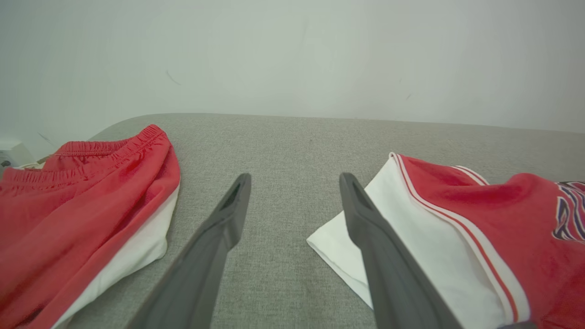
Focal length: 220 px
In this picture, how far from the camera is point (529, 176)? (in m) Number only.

0.186

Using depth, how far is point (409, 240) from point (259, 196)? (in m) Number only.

0.138

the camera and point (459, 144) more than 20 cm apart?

Yes

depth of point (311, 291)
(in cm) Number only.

15.5

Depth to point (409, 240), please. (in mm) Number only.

178

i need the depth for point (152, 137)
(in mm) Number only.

273

